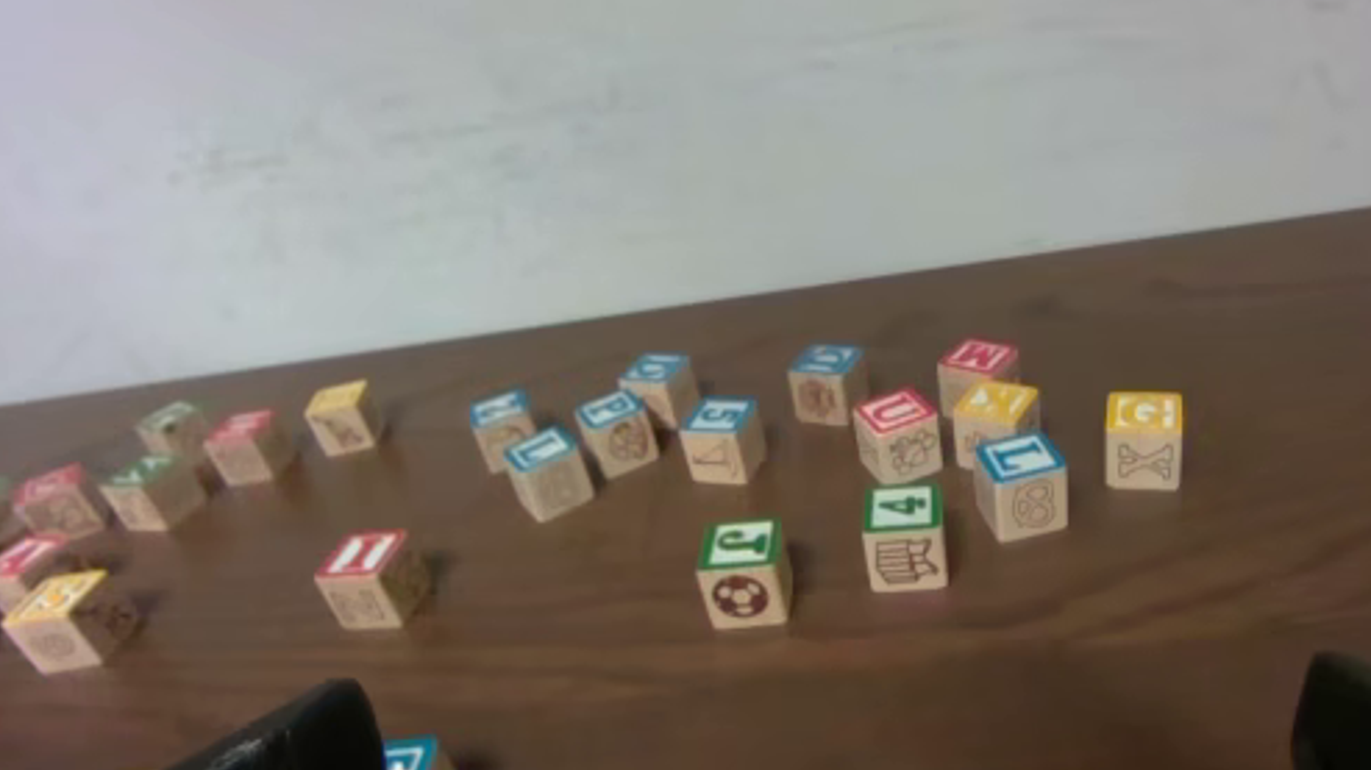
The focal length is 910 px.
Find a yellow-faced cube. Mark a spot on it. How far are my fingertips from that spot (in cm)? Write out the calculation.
Where the fingertips would meet: at (815, 755), depth ~ 9.5 cm
Yellow-faced cube: at (1144, 415), depth ~ 38.2 cm
Forward = object depth - fingertip depth = 38.2 - 9.5 = 28.7 cm
Right of the fingertips ~ 13.9 cm
Down from the fingertips ~ -3.8 cm
Straight-line distance = sqrt(forward**2 + right**2 + down**2) = sqrt(28.7**2 + 13.9**2 + (-3.8)**2) = 32.1 cm
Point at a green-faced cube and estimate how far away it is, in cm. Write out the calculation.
Position in the image: (902, 510)
Opposite edges: (899, 488), (909, 591)
Span in pixels = sqrt((909 - 899)**2 + (591 - 488)**2) = 103 px
Real span ~ 4.0 cm
Depth = focal length * real span / span in pixels = 910 * 4.0 / 103 = 35.3 cm
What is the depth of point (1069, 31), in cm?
54.6
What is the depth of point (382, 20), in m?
0.541
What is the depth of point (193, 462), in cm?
53.4
